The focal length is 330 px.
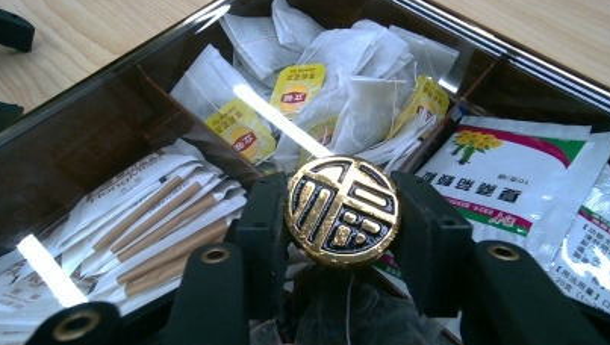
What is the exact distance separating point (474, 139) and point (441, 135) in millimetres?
16

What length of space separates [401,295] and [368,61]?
112mm

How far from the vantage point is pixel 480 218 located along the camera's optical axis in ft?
0.42

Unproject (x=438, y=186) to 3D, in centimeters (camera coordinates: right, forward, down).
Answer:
(6.0, 14.8, 0.7)

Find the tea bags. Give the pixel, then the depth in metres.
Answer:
[345,91], 0.149 metres

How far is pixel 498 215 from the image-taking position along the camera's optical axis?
0.410ft

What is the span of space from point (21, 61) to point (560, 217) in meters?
0.34

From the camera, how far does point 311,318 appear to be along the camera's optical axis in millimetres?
107

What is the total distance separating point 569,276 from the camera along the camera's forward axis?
0.370 feet

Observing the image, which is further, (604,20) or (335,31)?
(604,20)

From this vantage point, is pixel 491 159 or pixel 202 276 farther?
pixel 491 159

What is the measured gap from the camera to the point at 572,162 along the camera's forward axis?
5.21 inches

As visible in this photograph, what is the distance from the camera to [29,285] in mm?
129

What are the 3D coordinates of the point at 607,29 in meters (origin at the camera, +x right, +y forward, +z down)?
(0.234, 0.250, -0.110)

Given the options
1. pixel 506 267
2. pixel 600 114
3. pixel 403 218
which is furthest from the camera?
pixel 600 114

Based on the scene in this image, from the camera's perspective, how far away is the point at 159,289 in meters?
0.11

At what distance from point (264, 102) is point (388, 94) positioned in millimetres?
61

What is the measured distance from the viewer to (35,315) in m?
0.12
